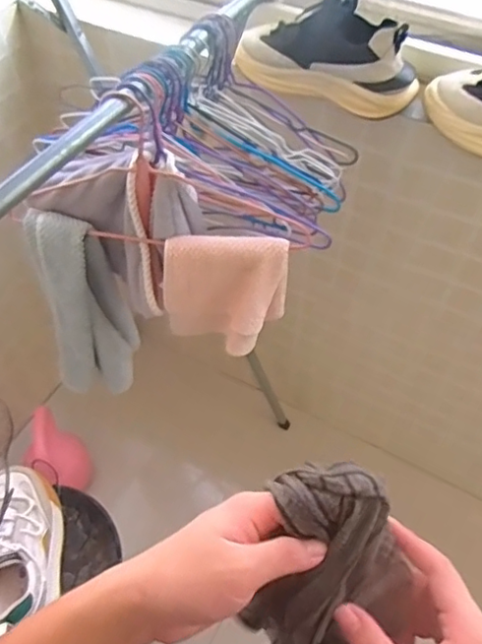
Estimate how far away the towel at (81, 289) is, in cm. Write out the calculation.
Opposite edges: (62, 214), (109, 391)
Actual size: about 29.9 cm
Size in the image = sqrt((109 - 62)^2 + (391 - 214)^2) = 183 px
Focal length: about 580 px
Depth = focal length * actual size / size in the image = 580 * 29.9 / 183 = 94.8 cm
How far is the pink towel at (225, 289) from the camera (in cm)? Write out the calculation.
Opposite edges: (162, 295), (286, 295)
Actual size: about 17.9 cm
Size in the image = 286 - 162 = 124 px
Depth = focal length * actual size / size in the image = 580 * 17.9 / 124 = 83.7 cm
